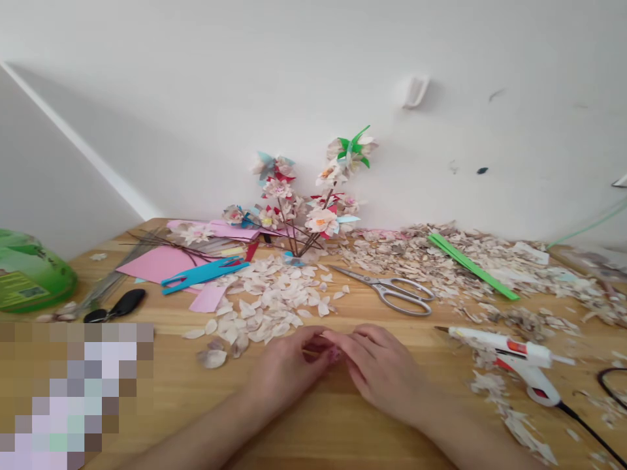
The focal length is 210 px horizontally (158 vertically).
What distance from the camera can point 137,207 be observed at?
0.60 meters

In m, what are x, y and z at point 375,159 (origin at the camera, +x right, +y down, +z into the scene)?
(0.145, -0.233, 0.480)

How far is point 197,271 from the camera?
1.341 ft

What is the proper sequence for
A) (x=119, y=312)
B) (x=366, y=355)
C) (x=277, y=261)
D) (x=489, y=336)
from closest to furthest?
(x=366, y=355) → (x=489, y=336) → (x=119, y=312) → (x=277, y=261)

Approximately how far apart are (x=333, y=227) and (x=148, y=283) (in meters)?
0.38

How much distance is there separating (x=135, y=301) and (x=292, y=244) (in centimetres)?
29.8

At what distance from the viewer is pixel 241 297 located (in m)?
0.38

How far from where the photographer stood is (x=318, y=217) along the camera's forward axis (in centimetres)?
42.7

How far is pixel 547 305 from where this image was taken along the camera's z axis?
408mm

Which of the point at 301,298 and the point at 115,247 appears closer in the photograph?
the point at 301,298

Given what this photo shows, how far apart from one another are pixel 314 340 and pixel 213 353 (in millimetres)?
141

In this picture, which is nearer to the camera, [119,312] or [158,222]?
[119,312]

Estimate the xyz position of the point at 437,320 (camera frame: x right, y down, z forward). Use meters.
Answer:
(0.215, 0.199, 0.357)

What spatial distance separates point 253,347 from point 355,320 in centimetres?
16.5

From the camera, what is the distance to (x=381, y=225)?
24.74 inches

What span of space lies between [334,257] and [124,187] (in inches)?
24.13

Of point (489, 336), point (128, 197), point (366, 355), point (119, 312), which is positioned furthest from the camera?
point (128, 197)

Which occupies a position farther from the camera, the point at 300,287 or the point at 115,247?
the point at 115,247

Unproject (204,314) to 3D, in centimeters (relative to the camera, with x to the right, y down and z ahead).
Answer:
(-17.6, 17.1, 34.0)

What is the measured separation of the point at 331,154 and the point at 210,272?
16.18 inches

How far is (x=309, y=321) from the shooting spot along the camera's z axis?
1.108 ft

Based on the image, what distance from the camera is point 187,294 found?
14.71 inches

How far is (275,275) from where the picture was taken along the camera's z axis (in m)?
0.43
